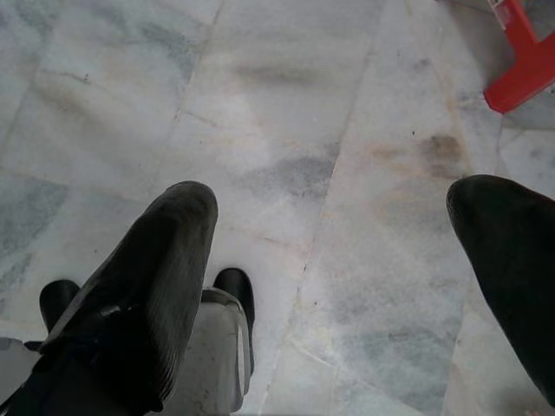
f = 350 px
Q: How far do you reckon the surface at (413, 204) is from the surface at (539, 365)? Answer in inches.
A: My estimate is 25.6 inches.
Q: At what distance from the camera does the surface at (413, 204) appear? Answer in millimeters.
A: Looks like 682 millimeters.
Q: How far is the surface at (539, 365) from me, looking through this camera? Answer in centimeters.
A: Close to 6.9 centimeters.
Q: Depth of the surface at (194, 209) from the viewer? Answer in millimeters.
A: Estimated at 86 millimeters.
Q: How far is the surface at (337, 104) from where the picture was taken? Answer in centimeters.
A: Its depth is about 69.9 centimeters.
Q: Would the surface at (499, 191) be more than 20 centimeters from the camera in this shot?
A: Nope.
